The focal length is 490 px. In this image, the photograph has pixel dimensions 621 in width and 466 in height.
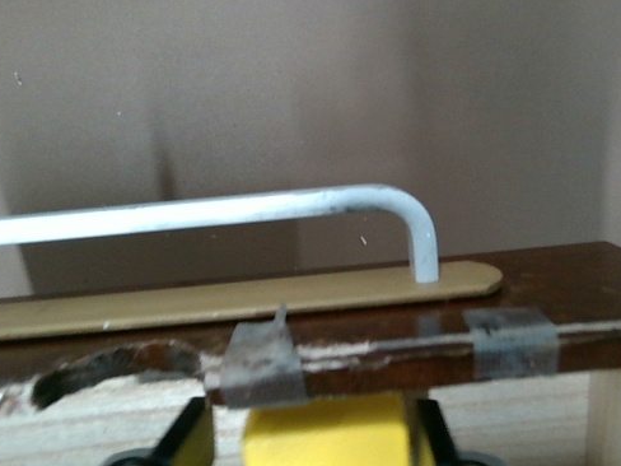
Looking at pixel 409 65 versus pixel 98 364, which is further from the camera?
pixel 409 65

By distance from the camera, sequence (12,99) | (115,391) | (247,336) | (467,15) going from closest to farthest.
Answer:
(247,336)
(115,391)
(467,15)
(12,99)

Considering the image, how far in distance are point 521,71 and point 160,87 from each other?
0.673ft

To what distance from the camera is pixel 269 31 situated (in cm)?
27.6

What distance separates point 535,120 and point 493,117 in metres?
0.03

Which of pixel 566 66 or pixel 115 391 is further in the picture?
pixel 566 66

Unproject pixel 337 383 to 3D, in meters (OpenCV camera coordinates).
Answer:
(0.007, 0.037, 0.119)

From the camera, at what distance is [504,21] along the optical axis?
10.53 inches

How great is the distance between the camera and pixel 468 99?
0.919 ft

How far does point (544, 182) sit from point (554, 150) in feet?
0.07

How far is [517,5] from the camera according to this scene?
265mm

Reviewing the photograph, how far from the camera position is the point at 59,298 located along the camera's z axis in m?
0.17

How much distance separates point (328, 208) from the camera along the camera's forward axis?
5.77 inches

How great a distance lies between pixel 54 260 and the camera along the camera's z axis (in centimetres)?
31.7

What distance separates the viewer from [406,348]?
0.392 ft

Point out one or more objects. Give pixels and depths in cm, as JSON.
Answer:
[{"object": "block", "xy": [325, 464], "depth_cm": 14.6}]

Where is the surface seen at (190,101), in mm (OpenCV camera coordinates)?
(-68, -75, 288)

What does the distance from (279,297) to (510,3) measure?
22.0 centimetres
